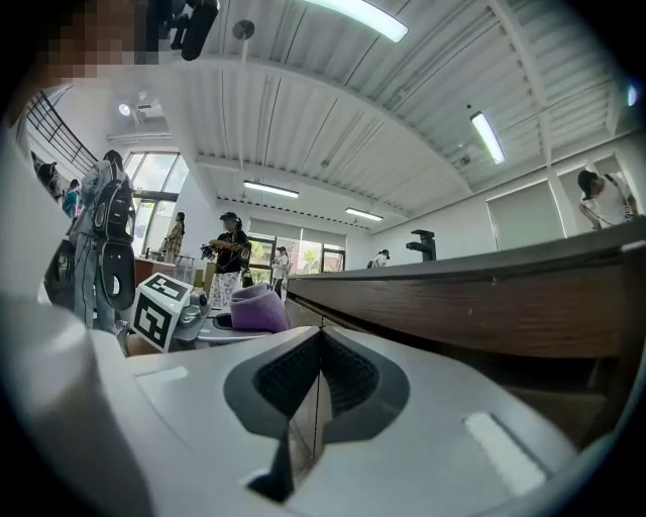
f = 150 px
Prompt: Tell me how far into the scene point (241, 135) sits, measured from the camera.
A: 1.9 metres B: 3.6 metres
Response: A: 1.9 metres

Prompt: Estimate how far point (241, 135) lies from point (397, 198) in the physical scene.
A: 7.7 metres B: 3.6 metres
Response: B: 3.6 metres

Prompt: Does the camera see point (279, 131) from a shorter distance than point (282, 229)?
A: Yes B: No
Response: A: Yes

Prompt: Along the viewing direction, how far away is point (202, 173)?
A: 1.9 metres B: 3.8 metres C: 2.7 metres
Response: C: 2.7 metres

